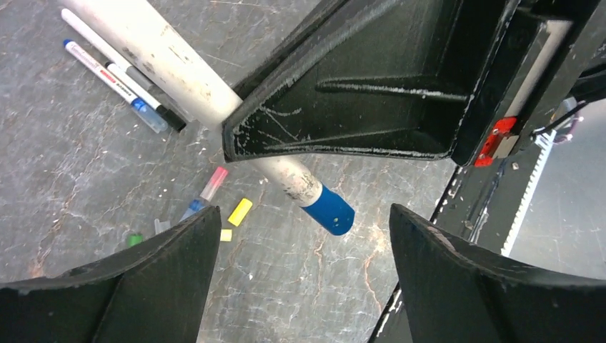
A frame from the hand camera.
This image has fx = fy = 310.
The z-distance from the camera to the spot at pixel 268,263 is 34.8cm.
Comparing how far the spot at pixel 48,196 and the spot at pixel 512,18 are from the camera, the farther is the spot at pixel 48,196.
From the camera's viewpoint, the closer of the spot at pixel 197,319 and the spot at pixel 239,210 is the spot at pixel 197,319.
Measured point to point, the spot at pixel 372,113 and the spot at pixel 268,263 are 27.7cm apart.
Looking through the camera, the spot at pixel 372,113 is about 10.9cm away.
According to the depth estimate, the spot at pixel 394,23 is 9.2cm from the camera.
